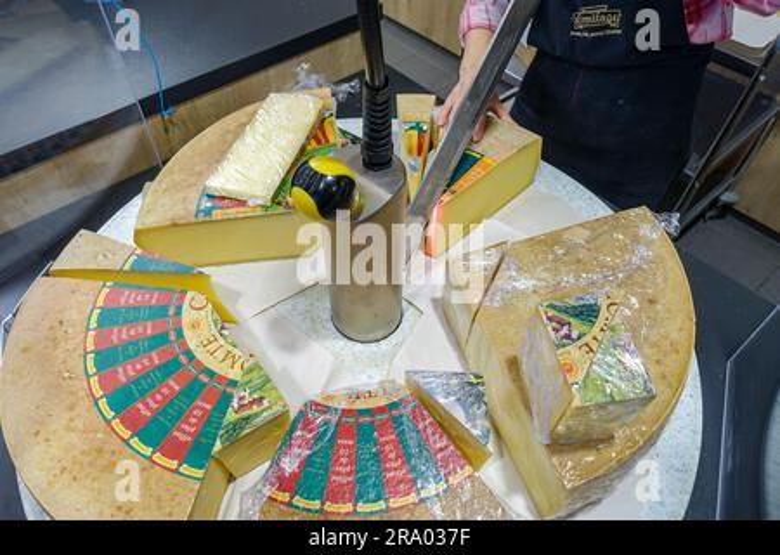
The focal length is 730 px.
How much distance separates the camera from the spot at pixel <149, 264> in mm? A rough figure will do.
947 mm
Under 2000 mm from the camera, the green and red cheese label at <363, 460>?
yes
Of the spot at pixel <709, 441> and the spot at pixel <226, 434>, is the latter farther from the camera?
no
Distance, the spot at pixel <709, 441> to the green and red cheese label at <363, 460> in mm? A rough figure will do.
450 mm
